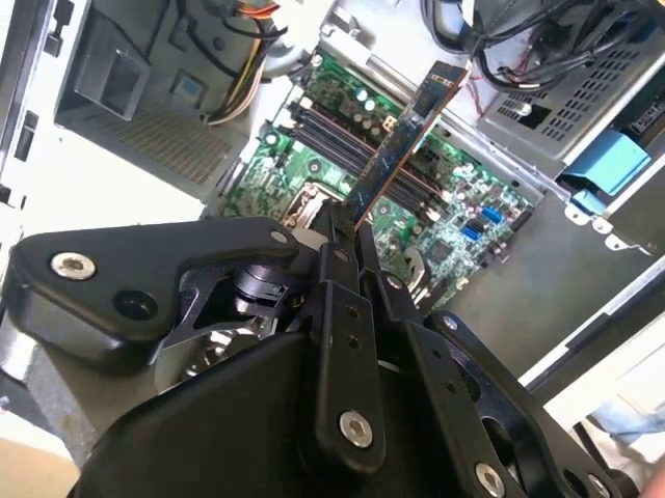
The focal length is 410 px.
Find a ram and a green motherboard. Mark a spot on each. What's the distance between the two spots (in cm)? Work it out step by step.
Ram: pixel (405, 140), depth: about 14.5 cm
Green motherboard: pixel (313, 156), depth: about 35.7 cm
Gap across the image: about 5.9 cm
Depth gap = 35.7 - 14.5 = 21.2 cm
Straight-line distance = sqrt(gap across the image^2 + depth gap^2) = sqrt(5.9^2 + 21.2^2) = 22.0 cm
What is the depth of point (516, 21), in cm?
31.2
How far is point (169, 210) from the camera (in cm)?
22.5
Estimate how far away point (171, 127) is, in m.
0.28
